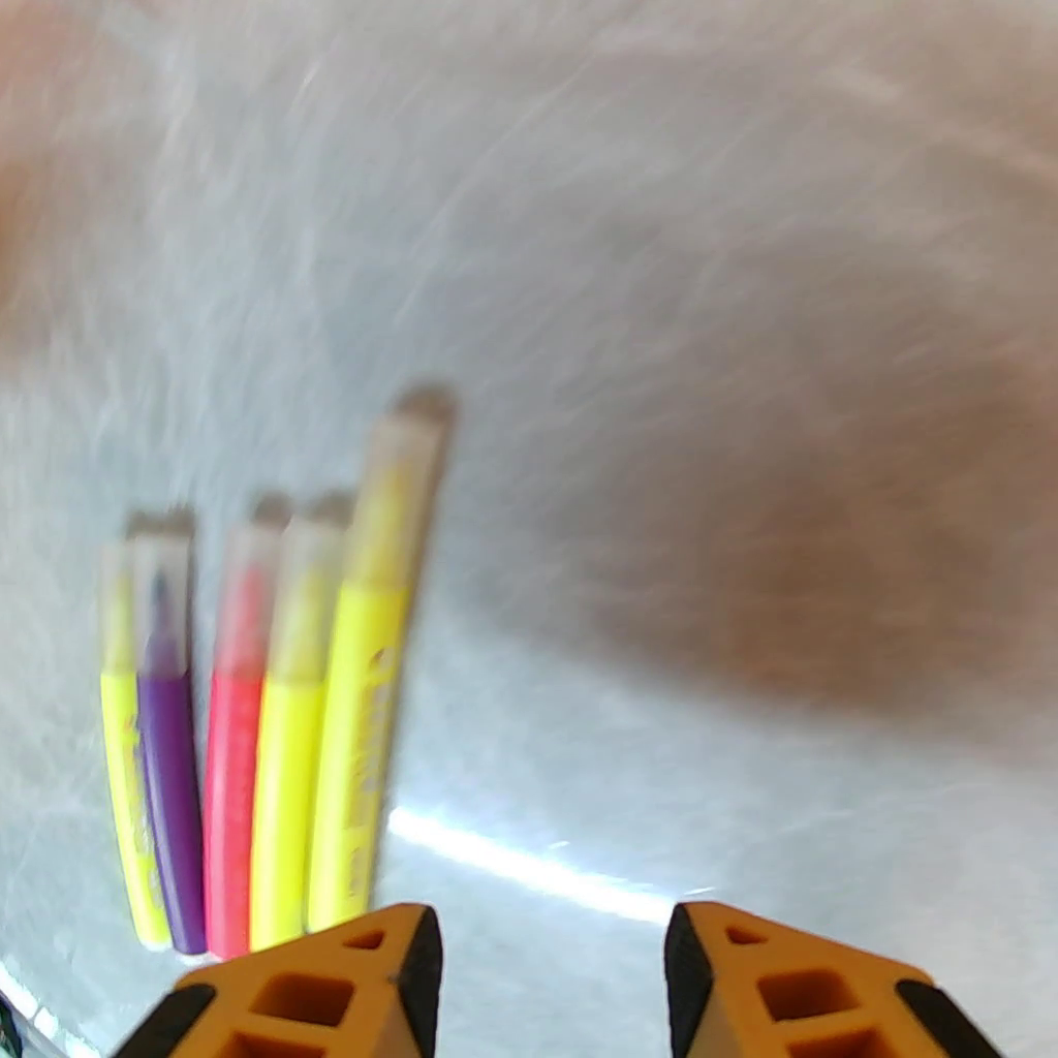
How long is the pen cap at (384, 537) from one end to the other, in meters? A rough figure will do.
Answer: 0.04 m
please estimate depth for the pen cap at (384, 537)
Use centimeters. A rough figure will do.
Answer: 15 cm
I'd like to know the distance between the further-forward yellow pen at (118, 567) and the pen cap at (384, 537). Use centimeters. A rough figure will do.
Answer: 8 cm
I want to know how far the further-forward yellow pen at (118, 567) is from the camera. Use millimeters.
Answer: 166 mm
